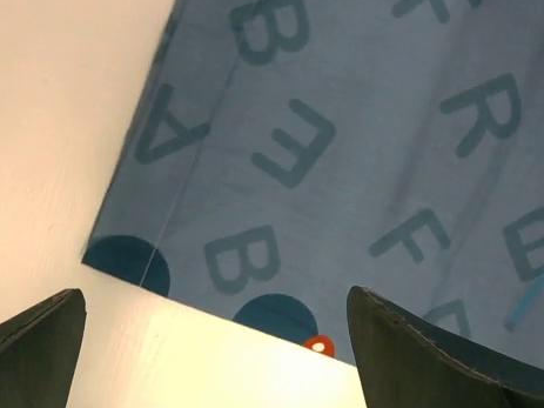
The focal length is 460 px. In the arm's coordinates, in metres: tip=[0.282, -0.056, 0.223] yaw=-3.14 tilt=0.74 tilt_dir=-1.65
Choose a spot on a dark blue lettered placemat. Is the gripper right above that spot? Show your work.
Dark blue lettered placemat: pixel (353, 121)
Going straight down, the gripper lands at: (199, 230)
Gap right in the picture ≈ 0.117 m
Gap up in the picture ≈ 0.082 m
Picture right, in the arm's axes = (cos(yaw), sin(yaw)) = (cos(-3.14), sin(-3.14)) = (-1.000, -0.002)
Picture up, in the arm's axes = (-sin(yaw), cos(yaw)) = (0.002, -1.000)
Move = gap right · picture right + gap up · picture up = 0.117 · (-1.000, -0.002) + 0.082 · (0.002, -1.000) = (-0.117, -0.082) m
Goal = tip + move = (0.282, -0.056) + (-0.117, -0.082) = (0.165, -0.138) m
Length of the move = √((-0.117)² + (-0.082)²) = 0.143 m
Lined up (within 0.02 m)? 0.143 ≥ 0.02, so no
